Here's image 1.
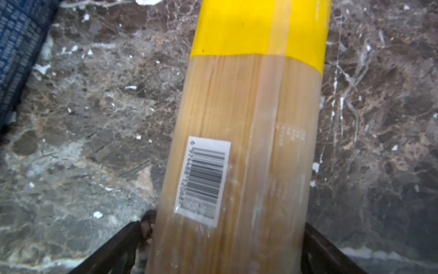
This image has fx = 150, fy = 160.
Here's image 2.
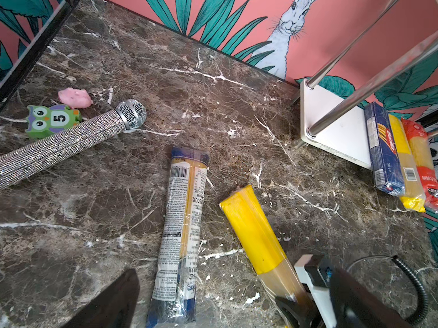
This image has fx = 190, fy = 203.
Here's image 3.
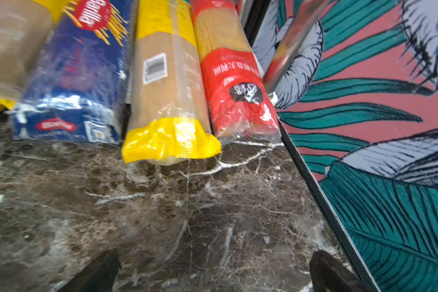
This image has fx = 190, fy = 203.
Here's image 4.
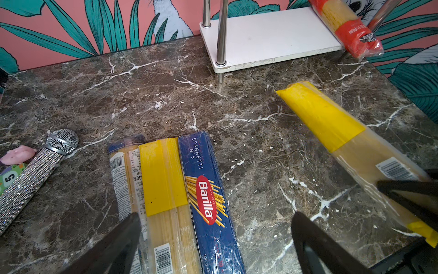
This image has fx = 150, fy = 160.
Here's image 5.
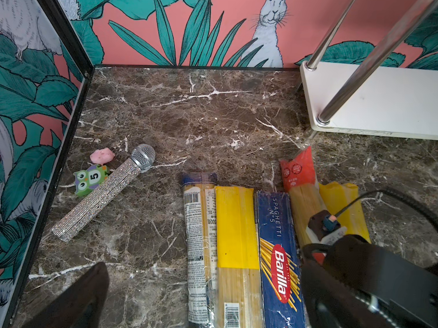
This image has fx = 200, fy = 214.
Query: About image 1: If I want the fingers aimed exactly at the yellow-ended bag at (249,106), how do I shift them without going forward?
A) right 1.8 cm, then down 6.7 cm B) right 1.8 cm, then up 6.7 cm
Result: B
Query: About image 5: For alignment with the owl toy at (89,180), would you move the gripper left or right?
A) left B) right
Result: A
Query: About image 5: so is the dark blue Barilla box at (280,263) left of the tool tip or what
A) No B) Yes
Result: A
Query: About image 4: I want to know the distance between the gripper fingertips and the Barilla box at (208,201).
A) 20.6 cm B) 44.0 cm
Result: A
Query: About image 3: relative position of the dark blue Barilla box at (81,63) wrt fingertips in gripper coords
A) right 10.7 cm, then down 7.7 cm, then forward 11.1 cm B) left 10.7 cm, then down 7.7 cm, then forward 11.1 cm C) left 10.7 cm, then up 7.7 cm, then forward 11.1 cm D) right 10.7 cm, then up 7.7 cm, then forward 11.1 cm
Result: C
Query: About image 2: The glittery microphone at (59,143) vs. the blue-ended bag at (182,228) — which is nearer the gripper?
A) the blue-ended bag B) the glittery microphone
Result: A
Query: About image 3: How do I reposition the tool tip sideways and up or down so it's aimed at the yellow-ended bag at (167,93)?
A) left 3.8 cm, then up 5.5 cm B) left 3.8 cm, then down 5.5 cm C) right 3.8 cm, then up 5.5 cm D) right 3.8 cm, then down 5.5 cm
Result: A
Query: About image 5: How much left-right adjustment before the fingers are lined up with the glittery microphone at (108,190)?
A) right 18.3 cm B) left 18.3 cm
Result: B
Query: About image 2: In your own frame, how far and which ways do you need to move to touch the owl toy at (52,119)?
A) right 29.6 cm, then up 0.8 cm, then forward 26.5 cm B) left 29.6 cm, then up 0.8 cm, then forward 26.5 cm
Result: B
